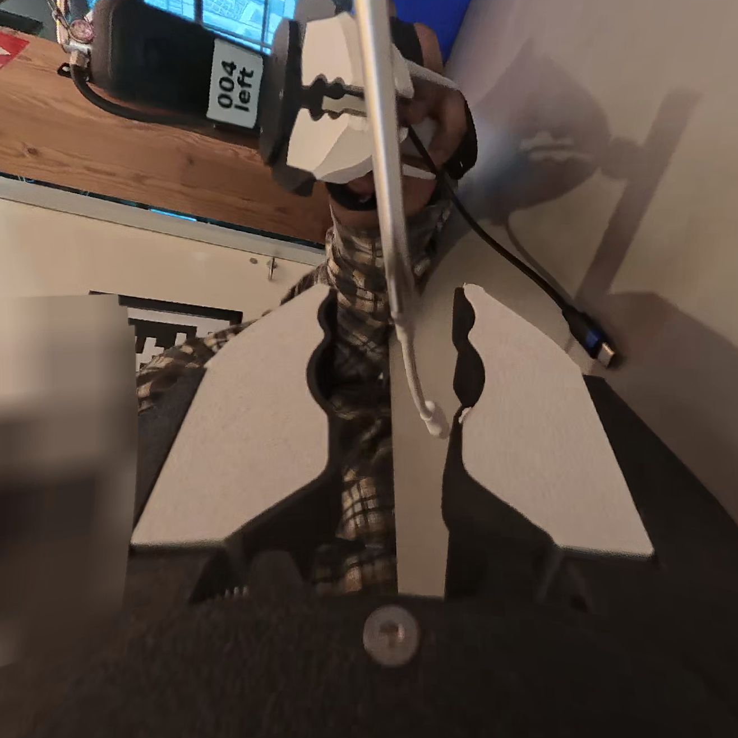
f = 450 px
The distance between the lens and the point at (x=320, y=443) is 79 millimetres.
The camera is separated from the point at (x=13, y=278) by 2029 millimetres.
As the crow flies, the point at (x=688, y=264) to the point at (x=701, y=494) is 105 millimetres.
From where the picture was taken, the point at (x=701, y=494) is about 69 millimetres away.
Comparing the point at (x=688, y=264) with the point at (x=578, y=351), the nearer to the camera is the point at (x=688, y=264).
In this photo, of the point at (x=546, y=339) and the point at (x=539, y=218), the more distant one is the point at (x=539, y=218).
